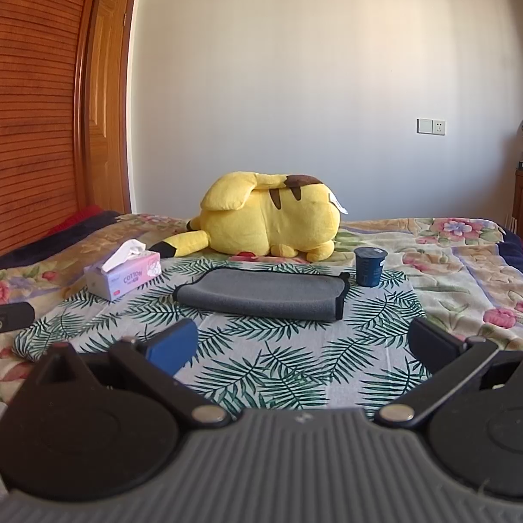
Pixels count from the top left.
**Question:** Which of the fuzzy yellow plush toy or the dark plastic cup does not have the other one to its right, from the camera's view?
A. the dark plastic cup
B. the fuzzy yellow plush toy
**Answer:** A.

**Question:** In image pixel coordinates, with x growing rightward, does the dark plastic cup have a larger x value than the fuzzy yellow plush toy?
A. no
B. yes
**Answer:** B.

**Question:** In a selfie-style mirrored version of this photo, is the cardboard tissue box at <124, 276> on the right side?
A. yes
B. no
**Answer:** A.

